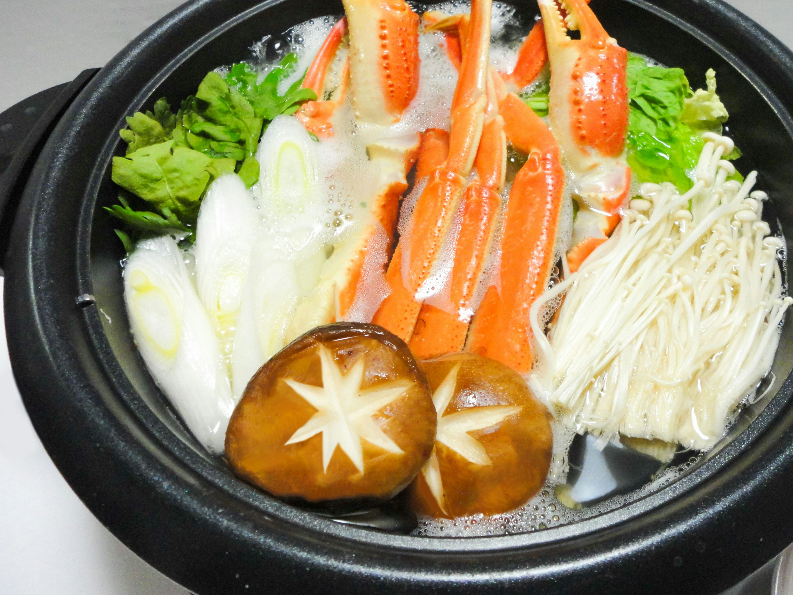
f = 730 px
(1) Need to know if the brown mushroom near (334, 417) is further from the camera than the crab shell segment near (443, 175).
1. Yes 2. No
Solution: 2. No
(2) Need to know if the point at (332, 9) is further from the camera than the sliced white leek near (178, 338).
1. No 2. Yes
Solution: 2. Yes
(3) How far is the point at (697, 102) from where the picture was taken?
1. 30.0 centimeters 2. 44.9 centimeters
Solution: 1. 30.0 centimeters
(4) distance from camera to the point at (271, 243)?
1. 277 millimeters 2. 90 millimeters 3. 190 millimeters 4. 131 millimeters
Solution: 1. 277 millimeters
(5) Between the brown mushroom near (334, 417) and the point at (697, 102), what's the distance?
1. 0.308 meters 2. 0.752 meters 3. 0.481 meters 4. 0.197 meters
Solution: 4. 0.197 meters
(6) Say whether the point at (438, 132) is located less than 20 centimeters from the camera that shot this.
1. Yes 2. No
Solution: 2. No
